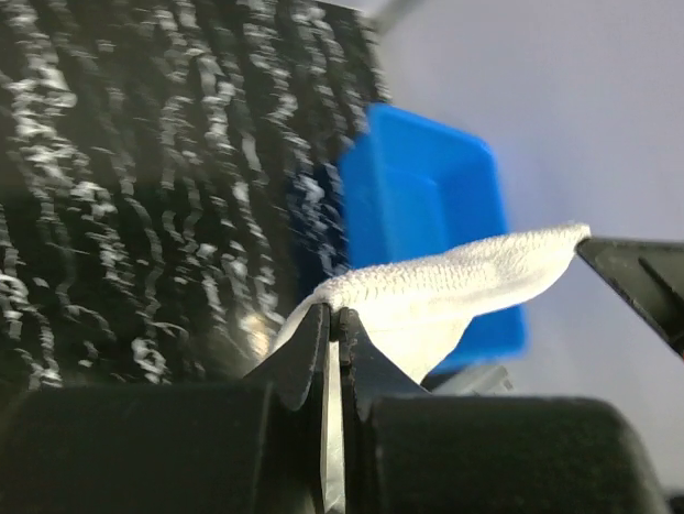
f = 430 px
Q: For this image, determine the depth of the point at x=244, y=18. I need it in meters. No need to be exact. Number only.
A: 0.67
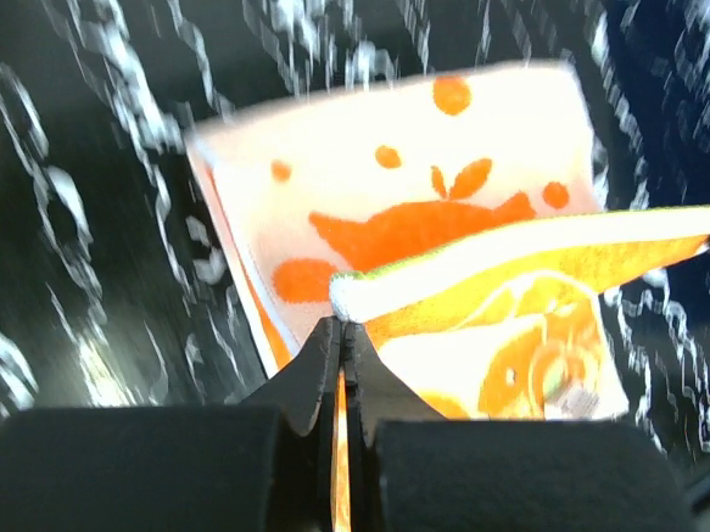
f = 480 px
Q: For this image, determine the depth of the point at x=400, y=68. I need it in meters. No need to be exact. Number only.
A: 0.30
